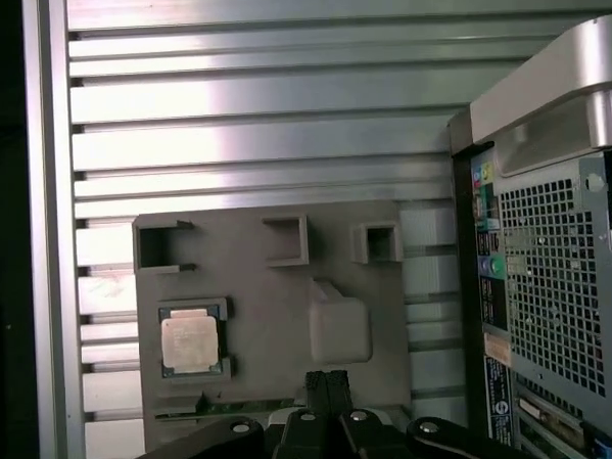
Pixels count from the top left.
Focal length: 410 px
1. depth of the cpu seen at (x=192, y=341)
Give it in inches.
About 12.2 in.
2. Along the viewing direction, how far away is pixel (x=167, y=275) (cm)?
That's 32.8 cm.
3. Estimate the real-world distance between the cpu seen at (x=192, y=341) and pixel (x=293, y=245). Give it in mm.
I'd say 109 mm.
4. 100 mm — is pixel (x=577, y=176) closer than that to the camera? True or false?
False
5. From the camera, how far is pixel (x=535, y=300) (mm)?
Depth: 252 mm.
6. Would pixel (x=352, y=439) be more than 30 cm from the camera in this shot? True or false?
False
